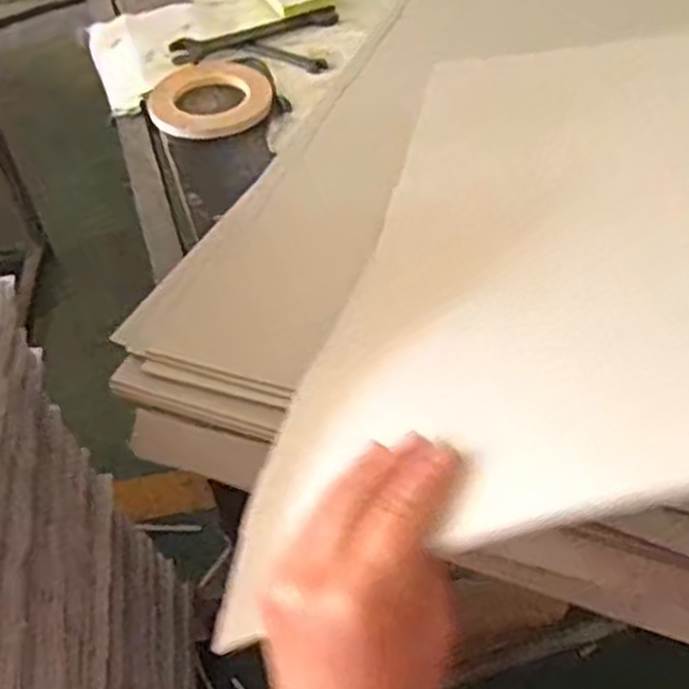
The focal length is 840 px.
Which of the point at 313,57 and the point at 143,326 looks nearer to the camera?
the point at 143,326

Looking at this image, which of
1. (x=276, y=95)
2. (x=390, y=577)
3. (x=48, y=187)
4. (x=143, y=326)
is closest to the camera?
(x=390, y=577)

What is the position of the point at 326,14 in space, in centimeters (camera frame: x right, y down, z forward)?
(-2.0, -37.8, 100.9)

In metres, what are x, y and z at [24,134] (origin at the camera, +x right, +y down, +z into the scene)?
(-0.796, -0.515, 2.160)

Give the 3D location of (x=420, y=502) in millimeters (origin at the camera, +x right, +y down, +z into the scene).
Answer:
(29, 60, 312)

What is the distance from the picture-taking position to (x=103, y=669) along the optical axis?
0.939m

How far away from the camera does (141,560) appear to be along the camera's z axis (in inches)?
47.09

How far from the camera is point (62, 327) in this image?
7.043ft

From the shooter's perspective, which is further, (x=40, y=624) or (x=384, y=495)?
(x=40, y=624)

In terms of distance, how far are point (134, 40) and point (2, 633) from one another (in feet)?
2.161

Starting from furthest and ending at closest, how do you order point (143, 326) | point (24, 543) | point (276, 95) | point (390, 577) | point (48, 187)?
1. point (48, 187)
2. point (276, 95)
3. point (24, 543)
4. point (143, 326)
5. point (390, 577)

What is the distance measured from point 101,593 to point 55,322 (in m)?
1.266

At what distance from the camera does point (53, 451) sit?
94.8 centimetres

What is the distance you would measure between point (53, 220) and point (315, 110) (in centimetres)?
148.3

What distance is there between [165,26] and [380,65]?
10.77 inches

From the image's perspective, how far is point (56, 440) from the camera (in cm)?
97.1

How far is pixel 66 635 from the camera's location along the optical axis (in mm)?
848

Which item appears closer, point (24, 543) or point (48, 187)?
point (24, 543)

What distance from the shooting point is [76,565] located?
0.928 metres

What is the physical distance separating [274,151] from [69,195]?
1536mm

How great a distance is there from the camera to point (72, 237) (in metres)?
2.203

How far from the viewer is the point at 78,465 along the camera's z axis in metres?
1.020

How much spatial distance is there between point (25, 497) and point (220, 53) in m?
0.518
